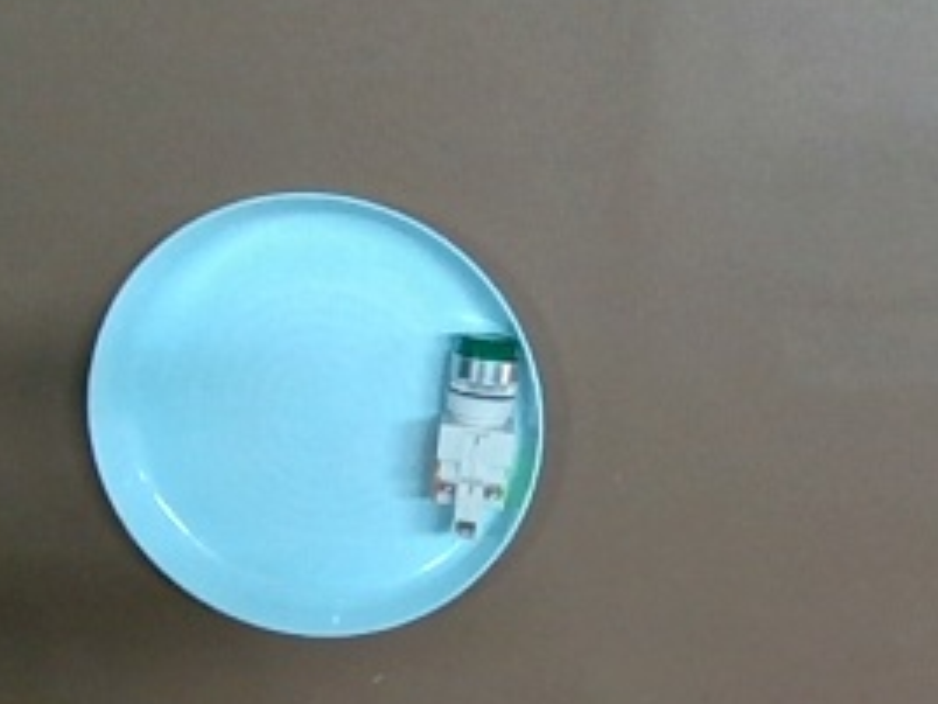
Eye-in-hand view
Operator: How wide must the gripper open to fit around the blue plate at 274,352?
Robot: 19 cm
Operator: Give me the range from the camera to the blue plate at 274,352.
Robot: 56 cm
